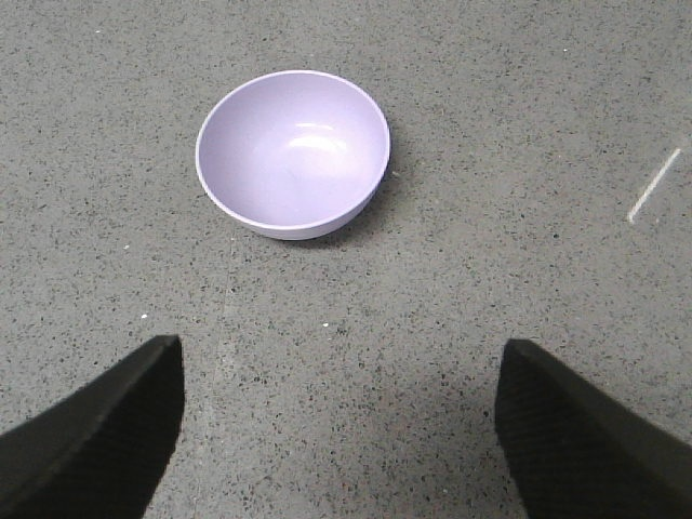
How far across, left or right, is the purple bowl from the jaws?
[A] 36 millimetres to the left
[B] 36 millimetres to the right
A
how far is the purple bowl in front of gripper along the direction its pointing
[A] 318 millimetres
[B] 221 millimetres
A
